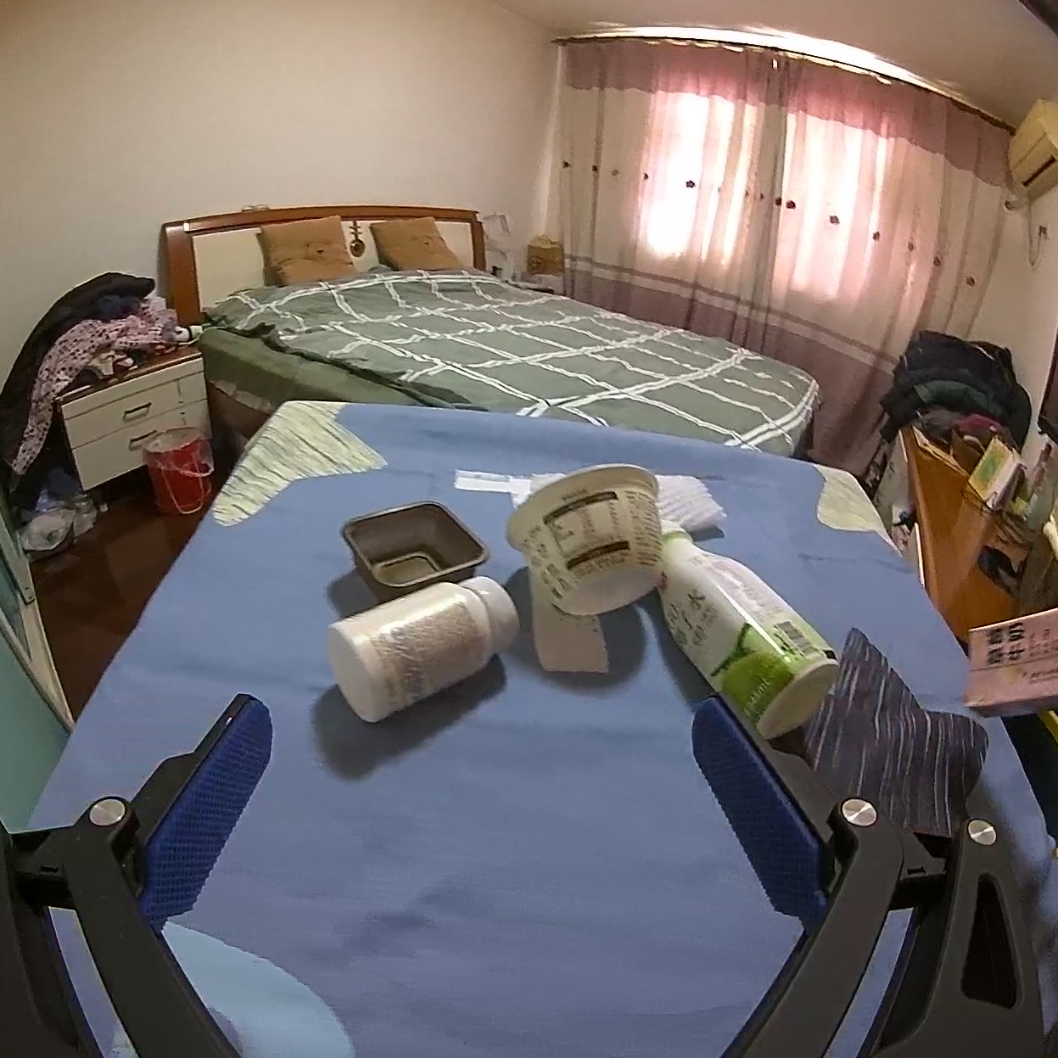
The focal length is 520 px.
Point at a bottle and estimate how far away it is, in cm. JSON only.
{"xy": [417, 645], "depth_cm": 21.8}
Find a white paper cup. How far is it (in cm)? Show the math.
Pixel: (586, 534)
Endpoints: (570, 475), (617, 608)
Span in the image = sqrt((617 - 570)^2 + (608 - 475)^2) = 141 px
Actual span ≈ 7.7 cm
Distance = focal length * actual span / span in the image = 520 * 7.7 / 141 = 28.4 cm
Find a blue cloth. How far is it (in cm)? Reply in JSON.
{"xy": [511, 882], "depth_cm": 17.3}
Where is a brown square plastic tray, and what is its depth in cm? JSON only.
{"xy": [406, 549], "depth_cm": 32.8}
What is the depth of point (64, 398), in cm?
129.9
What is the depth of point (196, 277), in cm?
173.5
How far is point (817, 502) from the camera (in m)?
0.43
